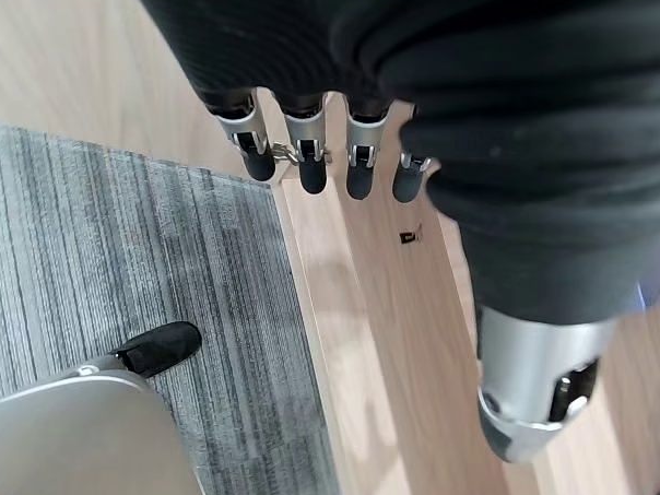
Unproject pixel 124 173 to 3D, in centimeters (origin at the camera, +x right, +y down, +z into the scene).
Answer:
(-33.9, -12.2, 58.3)

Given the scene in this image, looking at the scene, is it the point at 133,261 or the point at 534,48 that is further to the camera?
the point at 133,261

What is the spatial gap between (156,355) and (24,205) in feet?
0.959

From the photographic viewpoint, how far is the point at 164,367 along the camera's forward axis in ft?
1.715

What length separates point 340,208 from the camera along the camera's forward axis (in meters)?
0.651

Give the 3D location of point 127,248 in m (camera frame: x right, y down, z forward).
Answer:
(-0.325, 0.002, 0.558)

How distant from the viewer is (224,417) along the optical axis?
552 mm

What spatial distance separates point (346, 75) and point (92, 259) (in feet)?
1.944

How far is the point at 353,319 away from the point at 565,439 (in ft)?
1.316

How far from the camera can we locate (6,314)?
0.477 metres

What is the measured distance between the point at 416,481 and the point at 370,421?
138mm

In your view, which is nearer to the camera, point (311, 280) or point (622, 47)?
point (622, 47)

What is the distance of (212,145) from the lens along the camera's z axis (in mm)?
514

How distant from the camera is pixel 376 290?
0.639 m

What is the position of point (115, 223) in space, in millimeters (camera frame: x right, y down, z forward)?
(-343, -38, 559)

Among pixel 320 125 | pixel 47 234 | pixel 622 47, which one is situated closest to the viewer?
pixel 622 47

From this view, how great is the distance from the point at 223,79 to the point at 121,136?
50.6 cm

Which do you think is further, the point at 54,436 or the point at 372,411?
the point at 372,411

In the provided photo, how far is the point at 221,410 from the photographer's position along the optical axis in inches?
21.77

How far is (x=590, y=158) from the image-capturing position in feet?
0.152

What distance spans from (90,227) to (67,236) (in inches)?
1.27

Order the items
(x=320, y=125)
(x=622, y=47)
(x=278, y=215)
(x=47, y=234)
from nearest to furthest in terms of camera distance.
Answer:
(x=622, y=47), (x=320, y=125), (x=47, y=234), (x=278, y=215)

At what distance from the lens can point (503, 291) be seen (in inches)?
2.51
